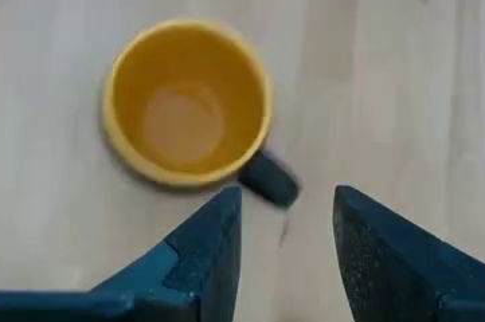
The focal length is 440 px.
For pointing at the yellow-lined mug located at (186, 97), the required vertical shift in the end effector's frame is down.
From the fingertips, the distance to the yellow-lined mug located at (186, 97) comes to 7.5 inches.
